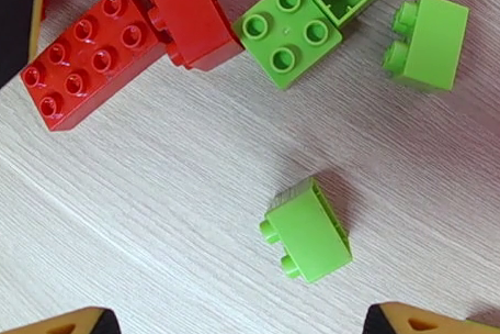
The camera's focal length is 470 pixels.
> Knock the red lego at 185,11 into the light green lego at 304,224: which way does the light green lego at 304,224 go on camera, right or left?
right
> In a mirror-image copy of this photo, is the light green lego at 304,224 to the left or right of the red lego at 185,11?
left
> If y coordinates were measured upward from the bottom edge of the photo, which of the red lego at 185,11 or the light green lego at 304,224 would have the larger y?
the red lego
